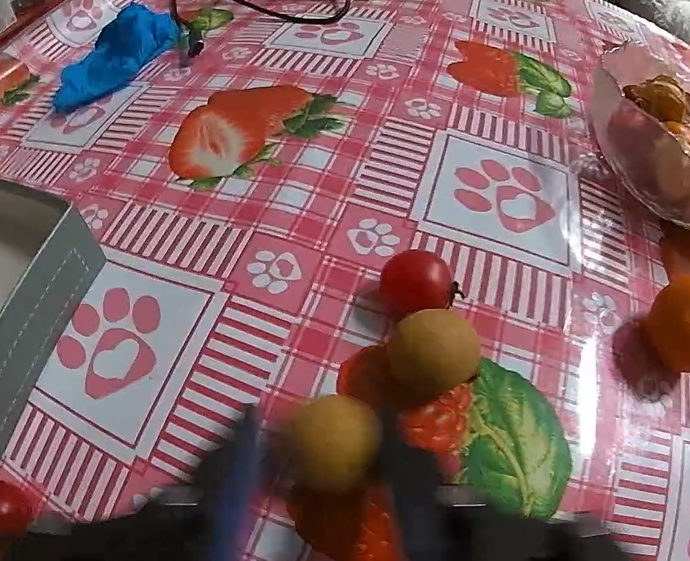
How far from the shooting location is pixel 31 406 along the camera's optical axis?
12.2 centimetres

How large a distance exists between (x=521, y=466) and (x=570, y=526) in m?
0.052

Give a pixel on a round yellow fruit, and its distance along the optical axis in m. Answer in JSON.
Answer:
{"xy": [334, 441], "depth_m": 0.101}

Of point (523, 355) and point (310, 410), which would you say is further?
point (523, 355)

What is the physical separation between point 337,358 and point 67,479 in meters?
0.102

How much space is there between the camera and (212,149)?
0.192 meters

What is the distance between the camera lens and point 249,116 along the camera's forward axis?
206 mm

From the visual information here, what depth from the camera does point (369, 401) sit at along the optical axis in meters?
0.129

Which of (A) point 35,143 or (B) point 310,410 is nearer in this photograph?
(B) point 310,410

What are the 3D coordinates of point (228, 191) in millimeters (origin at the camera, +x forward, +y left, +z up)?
(176, 50, 39)

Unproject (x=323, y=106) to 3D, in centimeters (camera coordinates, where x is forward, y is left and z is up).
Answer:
(20.9, 1.0, 9.1)

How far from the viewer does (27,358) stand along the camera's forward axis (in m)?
0.120

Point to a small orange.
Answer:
[686,326]

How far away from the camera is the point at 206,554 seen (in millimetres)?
60

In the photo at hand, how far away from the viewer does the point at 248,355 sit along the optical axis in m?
0.136

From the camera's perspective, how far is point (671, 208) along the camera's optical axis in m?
0.161

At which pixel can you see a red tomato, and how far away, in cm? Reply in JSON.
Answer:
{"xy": [414, 281], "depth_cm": 13.3}

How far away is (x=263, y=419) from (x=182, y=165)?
12.7cm

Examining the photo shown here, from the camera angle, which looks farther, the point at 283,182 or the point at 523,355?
the point at 283,182

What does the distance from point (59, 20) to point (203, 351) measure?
13.91 inches
